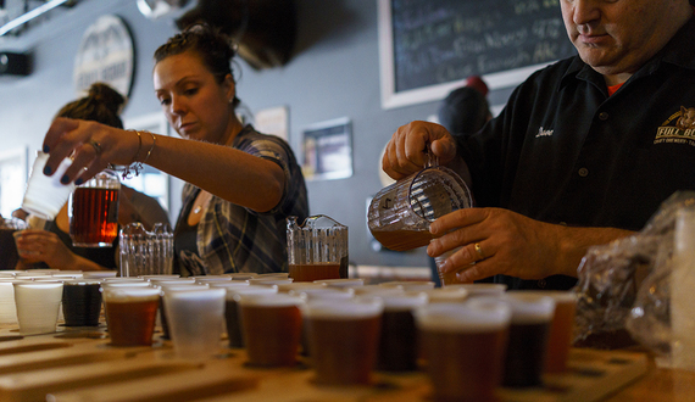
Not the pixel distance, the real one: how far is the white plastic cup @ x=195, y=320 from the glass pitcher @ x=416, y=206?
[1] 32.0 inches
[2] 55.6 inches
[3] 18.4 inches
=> 3
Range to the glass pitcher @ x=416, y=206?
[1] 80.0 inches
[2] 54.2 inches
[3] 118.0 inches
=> 2
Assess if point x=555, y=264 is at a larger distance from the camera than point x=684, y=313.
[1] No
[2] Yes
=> 2
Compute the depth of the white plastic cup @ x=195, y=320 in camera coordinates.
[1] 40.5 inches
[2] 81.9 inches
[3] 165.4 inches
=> 1
